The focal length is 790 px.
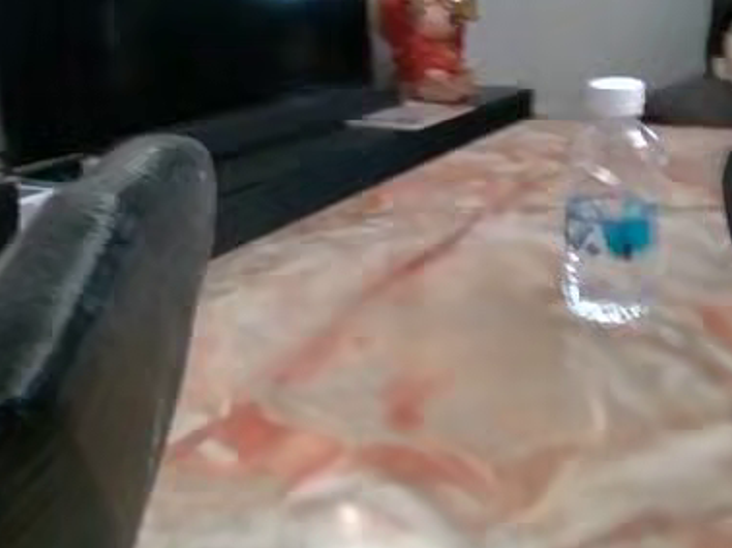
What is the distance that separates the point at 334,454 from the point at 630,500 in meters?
0.123

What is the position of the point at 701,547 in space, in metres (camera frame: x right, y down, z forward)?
(0.118, 0.095, 0.286)

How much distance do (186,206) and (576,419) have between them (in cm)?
30.7

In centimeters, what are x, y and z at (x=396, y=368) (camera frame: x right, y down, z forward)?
(1.5, 4.9, 41.7)

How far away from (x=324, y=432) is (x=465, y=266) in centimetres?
21.3

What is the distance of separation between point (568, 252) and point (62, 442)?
41.2 cm

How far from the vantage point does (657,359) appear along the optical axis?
16.06 inches

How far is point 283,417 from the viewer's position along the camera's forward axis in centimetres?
38.0

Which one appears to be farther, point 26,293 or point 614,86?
point 614,86

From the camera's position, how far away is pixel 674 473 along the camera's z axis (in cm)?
32.3

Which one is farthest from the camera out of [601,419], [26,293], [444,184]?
[444,184]

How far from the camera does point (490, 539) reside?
0.296 metres

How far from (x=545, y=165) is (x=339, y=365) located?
17.13 inches

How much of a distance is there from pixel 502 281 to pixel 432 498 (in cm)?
22.2

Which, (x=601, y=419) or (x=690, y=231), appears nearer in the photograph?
(x=601, y=419)

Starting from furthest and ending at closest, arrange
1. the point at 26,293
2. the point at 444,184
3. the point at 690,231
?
the point at 444,184
the point at 690,231
the point at 26,293

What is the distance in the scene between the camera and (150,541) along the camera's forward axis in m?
0.305

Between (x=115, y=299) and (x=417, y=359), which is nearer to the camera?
(x=115, y=299)

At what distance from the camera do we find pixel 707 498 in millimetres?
309

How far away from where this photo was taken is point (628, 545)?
289 millimetres

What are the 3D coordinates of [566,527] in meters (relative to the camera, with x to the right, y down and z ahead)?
(0.074, 0.093, 0.299)

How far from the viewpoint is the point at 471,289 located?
508mm

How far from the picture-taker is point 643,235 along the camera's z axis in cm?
43.2
